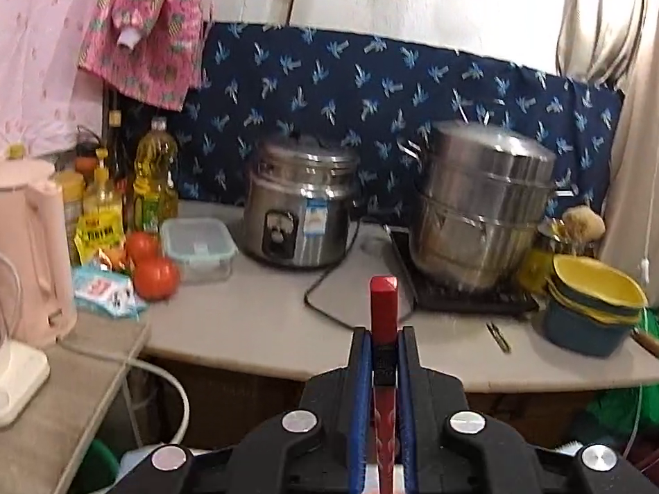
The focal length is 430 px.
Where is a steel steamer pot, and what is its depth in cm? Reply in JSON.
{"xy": [481, 208], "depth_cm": 79.2}
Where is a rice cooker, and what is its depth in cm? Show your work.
Location: (300, 211)
Opposite edges: (247, 197), (351, 209)
Apparent span = √((351 - 247)² + (209 - 197)²) = 105 px
Actual span ≈ 22.3 cm
Depth = focal length × actual span / apparent span = 430 × 22.3 / 105 = 91.3 cm
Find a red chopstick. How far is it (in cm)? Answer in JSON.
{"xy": [383, 312], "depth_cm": 11.4}
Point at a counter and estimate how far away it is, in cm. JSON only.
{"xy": [259, 326], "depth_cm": 70.3}
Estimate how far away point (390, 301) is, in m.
0.113
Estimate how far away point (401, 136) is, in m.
1.108
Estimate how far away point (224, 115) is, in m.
1.050
